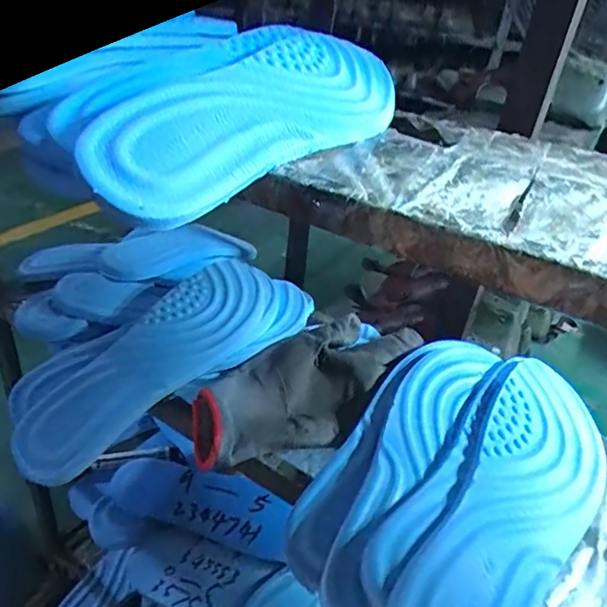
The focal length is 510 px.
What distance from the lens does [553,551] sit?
301 mm

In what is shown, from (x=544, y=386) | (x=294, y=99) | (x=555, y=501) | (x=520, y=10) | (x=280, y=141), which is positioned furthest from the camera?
(x=520, y=10)

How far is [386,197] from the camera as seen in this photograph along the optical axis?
226mm

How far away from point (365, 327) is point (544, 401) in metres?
0.163

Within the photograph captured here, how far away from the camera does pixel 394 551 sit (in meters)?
0.275

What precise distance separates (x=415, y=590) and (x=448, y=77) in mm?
764

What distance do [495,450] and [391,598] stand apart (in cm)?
13.2

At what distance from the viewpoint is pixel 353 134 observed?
0.292 m

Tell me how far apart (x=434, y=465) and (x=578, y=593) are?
104 mm

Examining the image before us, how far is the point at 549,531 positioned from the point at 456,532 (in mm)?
71

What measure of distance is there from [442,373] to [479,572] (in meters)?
0.159

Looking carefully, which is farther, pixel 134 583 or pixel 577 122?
pixel 577 122

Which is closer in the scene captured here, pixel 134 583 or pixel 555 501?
pixel 555 501

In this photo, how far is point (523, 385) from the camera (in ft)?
1.297

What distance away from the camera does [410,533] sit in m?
0.286

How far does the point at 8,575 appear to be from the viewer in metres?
0.677

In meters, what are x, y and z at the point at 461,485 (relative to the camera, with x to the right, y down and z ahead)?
(0.100, 0.115, 0.320)

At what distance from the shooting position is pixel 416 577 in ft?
0.858

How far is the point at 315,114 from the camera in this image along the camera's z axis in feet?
0.904

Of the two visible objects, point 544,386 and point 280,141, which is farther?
point 544,386

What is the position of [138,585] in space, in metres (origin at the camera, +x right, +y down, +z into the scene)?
(-0.201, 0.343, 0.617)

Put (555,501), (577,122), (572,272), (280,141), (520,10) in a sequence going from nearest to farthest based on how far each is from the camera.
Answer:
(572,272)
(280,141)
(555,501)
(577,122)
(520,10)

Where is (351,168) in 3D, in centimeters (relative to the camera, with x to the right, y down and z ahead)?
(2.4, -6.8, 25.7)
